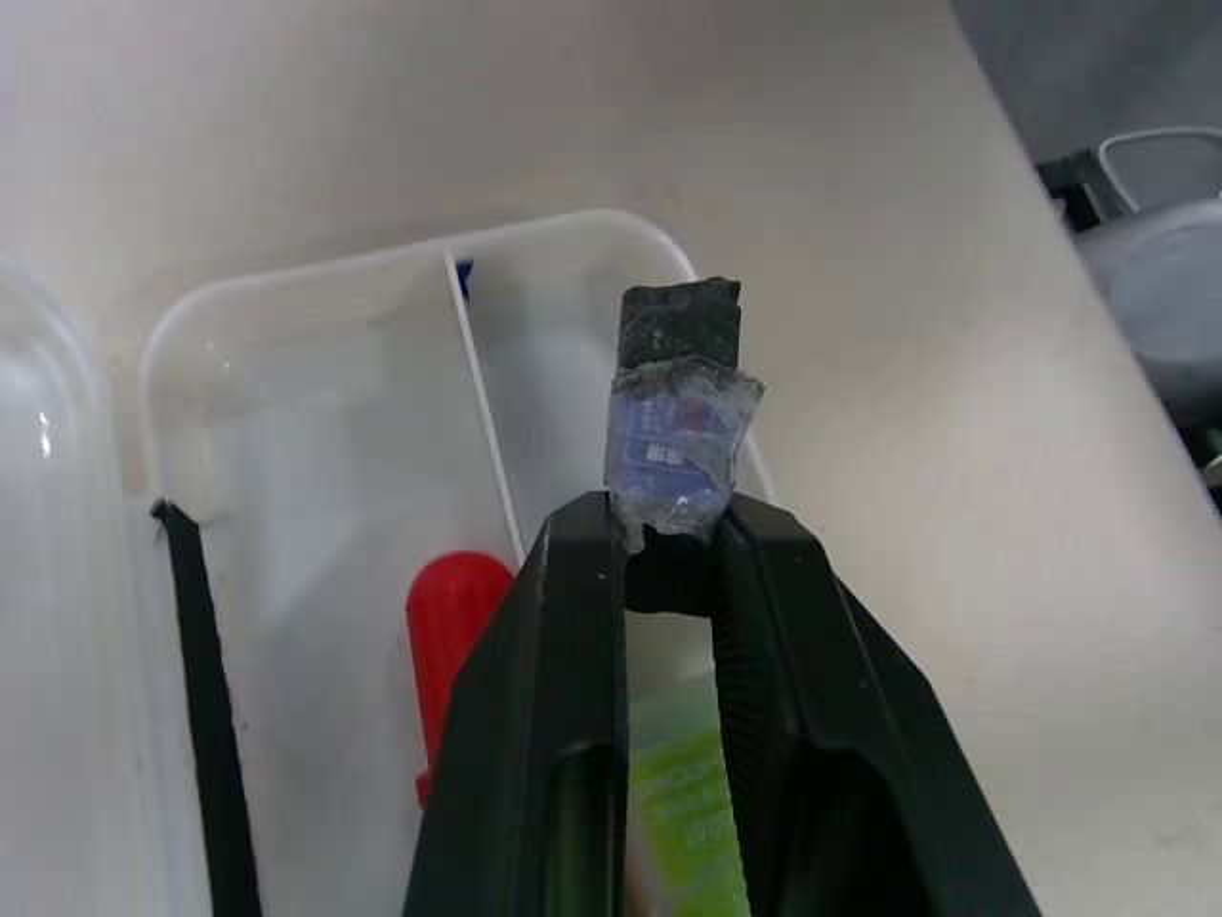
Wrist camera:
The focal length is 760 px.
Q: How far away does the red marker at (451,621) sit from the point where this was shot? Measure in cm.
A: About 10.5 cm.
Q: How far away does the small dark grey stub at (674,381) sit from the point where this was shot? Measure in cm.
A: About 9.2 cm.
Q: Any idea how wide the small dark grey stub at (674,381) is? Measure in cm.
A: About 1.8 cm.
